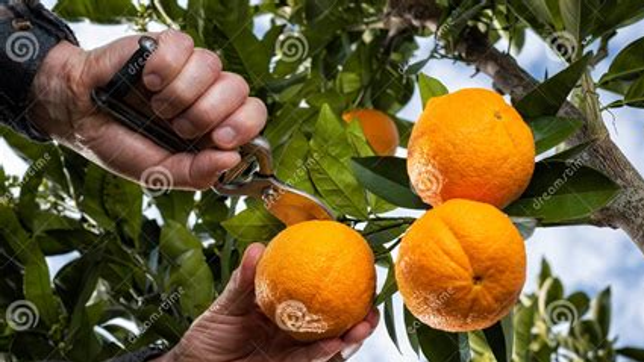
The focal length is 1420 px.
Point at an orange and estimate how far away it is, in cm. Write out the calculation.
Pixel: (461, 265)
Opposite edges: (420, 320), (502, 212)
Apparent size = √((502 − 420)² + (320 − 212)²) = 136 px
True size ≈ 8.1 cm
Distance = focal length × true size / apparent size = 1420 × 8.1 / 136 = 84.6 cm
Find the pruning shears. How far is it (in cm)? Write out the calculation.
Pixel: (232, 179)
Opposite edges: (111, 82), (332, 218)
Apparent size = √((332 − 111)² + (218 − 82)²) = 259 px
True size ≈ 18.1 cm
Distance = focal length × true size / apparent size = 1420 × 18.1 / 259 = 99.2 cm
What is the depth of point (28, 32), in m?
1.044
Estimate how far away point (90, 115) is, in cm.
104.6
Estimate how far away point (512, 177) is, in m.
0.872
